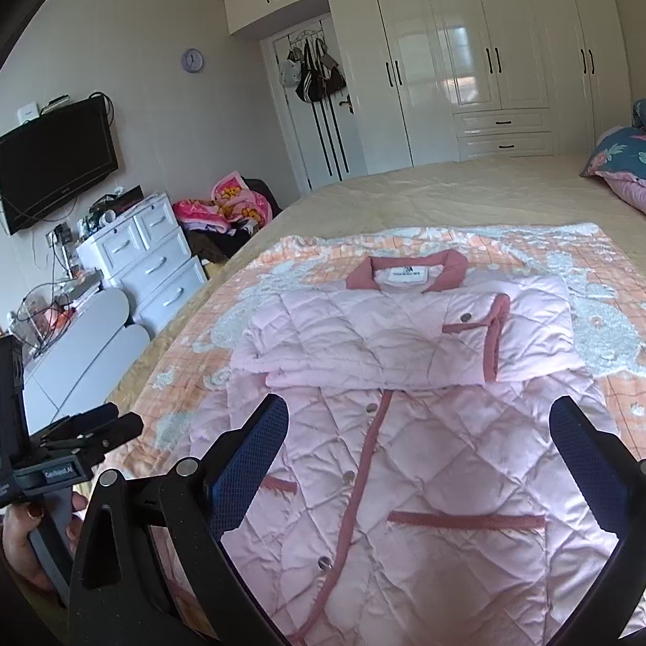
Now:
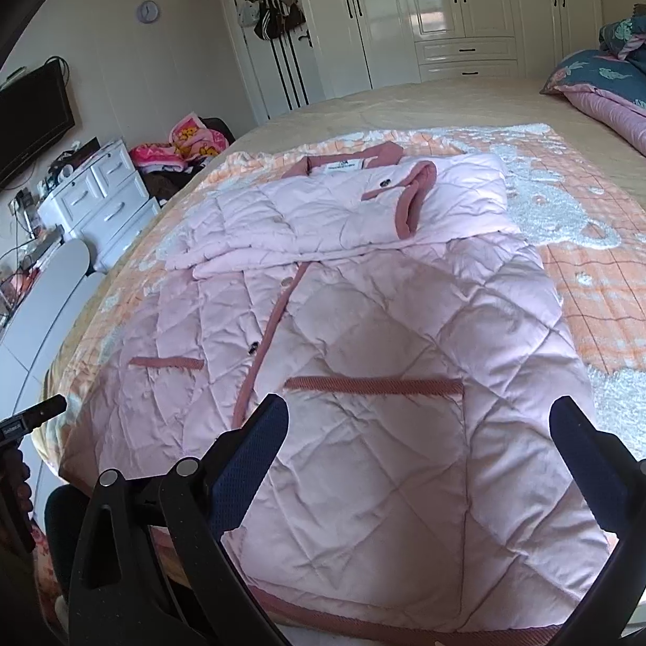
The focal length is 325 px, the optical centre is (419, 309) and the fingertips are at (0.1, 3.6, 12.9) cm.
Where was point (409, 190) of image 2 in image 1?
[492, 330]
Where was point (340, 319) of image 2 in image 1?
[435, 459]
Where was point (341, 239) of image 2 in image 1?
[429, 377]
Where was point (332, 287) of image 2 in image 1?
[422, 423]
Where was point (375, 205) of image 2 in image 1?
[460, 344]
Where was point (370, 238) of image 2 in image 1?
[458, 381]
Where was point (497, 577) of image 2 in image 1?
out of view
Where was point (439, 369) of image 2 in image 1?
[525, 508]
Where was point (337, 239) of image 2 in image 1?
[424, 376]
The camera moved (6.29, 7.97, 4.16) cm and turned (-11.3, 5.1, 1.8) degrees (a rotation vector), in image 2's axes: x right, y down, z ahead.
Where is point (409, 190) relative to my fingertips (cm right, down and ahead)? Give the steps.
Same point in image 1: (492, 330)
Lens distortion: too large to triangulate
Estimated depth ≈ 34.1 cm
Right of the camera ≈ -1.0 cm
Down from the camera ≈ -13.1 cm
From the fingertips = (right, down, depth) - fingertips = (-1.0, -13.1, 34.1) - (0.1, 3.6, 12.9) = (-1.1, -16.7, 21.2) cm
Between the fingers? no
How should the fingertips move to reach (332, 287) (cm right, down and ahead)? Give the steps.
Same point in image 1: (422, 423)
Lens distortion: too large to triangulate
Estimated depth ≈ 32.4 cm
Right of the camera ≈ -8.9 cm
Down from the camera ≈ -2.2 cm
From the fingertips = (right, down, depth) - fingertips = (-8.9, -2.2, 32.4) - (0.1, 3.6, 12.9) = (-9.0, -5.8, 19.5) cm
Between the fingers? no
